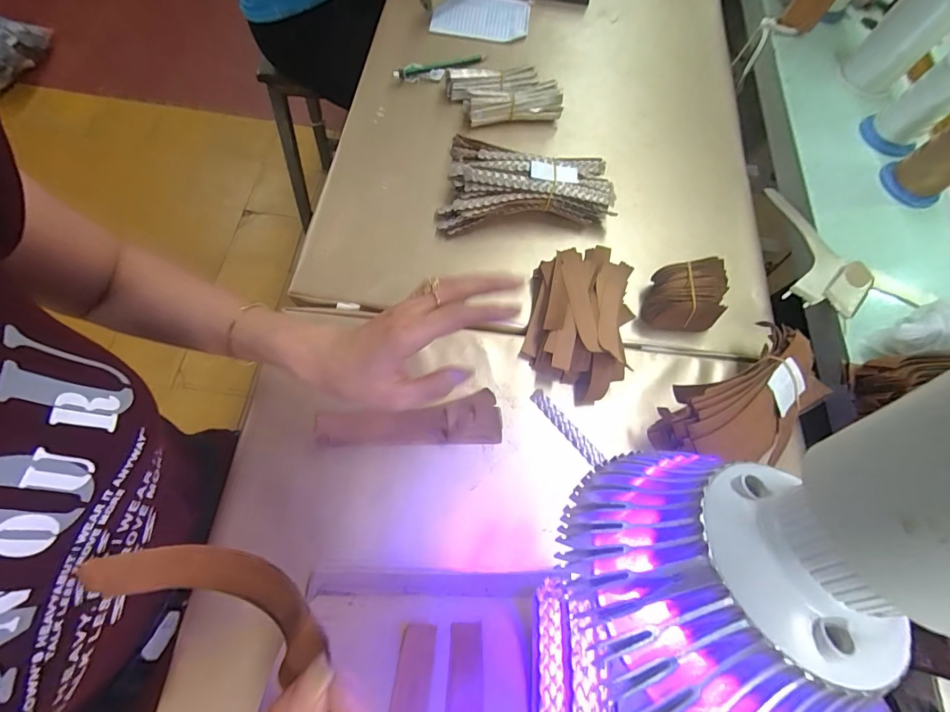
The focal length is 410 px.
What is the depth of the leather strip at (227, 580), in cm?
19.4
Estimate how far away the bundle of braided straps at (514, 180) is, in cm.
47.9
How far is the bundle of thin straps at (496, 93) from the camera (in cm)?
52.9
